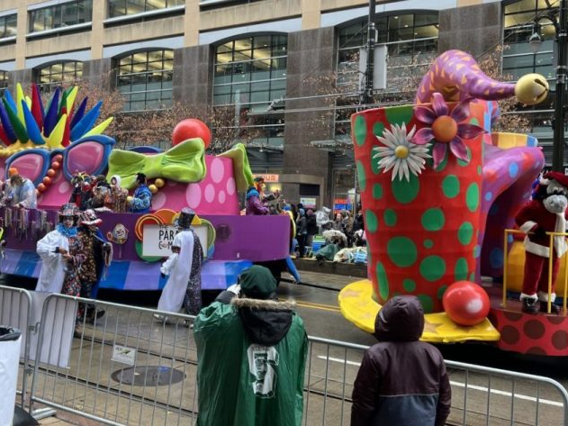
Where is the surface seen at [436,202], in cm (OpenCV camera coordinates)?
(166, -12, 707)

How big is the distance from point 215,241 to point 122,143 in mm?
25296

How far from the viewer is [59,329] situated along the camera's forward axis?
5.01m

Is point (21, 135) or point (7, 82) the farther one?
point (7, 82)

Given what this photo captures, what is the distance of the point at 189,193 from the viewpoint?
10750 mm

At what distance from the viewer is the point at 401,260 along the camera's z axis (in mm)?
7296

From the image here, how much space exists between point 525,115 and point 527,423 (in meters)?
23.1

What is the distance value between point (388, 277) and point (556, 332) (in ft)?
5.94

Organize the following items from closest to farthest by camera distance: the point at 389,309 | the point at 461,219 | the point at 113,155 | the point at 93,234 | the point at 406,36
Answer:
1. the point at 389,309
2. the point at 461,219
3. the point at 93,234
4. the point at 113,155
5. the point at 406,36

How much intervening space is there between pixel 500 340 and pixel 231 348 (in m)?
4.67

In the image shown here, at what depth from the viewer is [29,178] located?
39.5 feet

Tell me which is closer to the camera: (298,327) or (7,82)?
(298,327)

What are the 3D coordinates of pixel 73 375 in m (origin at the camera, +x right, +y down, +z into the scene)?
(-2.11, 1.62, 6.25)

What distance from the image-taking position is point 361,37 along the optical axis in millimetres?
33429

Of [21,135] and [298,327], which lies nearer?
[298,327]

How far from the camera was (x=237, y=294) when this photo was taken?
3331 millimetres

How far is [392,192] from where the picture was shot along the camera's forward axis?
23.6 feet

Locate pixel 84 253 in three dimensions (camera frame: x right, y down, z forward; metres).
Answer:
(-2.64, 0.54, 8.27)

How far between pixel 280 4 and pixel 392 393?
35.0 m

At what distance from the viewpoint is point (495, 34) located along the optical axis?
29828mm

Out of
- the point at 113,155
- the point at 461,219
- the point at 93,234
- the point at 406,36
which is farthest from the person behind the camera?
the point at 406,36

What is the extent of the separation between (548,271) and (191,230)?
4605mm

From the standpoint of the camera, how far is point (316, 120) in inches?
1301
